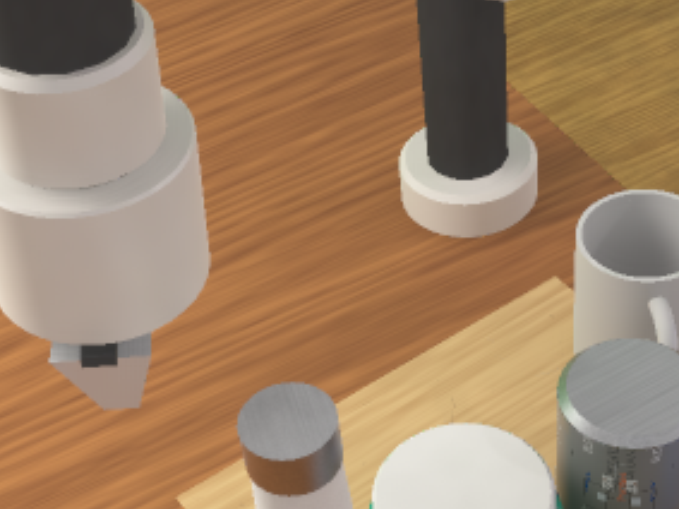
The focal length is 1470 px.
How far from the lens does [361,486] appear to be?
785mm

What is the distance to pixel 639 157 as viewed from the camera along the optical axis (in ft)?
6.40

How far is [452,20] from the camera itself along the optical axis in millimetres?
829

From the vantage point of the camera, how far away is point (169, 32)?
1.12 metres

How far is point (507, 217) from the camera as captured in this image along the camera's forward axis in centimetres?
91.2

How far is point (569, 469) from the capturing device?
2.212ft

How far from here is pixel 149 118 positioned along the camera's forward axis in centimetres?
48.6
